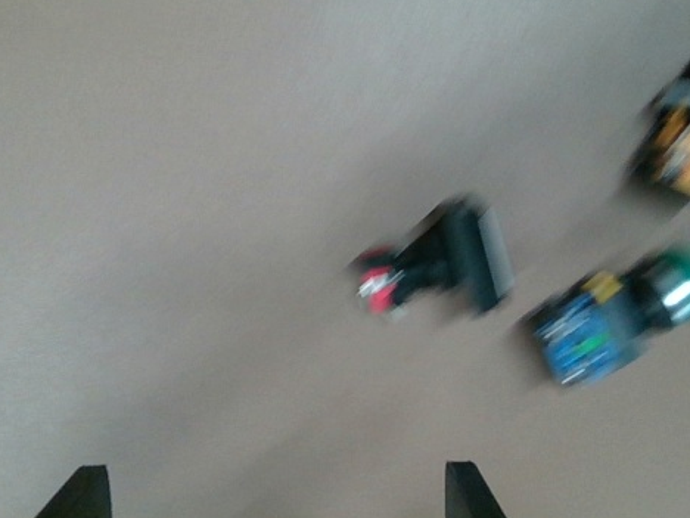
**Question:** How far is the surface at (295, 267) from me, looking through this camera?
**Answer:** 278 millimeters

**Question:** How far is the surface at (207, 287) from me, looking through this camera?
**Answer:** 277 millimeters

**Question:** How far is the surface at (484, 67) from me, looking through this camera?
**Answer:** 268 millimeters

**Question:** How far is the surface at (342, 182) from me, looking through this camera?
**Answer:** 272 millimeters

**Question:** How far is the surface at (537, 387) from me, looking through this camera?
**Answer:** 295 millimeters

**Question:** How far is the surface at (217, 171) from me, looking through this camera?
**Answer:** 268 millimeters

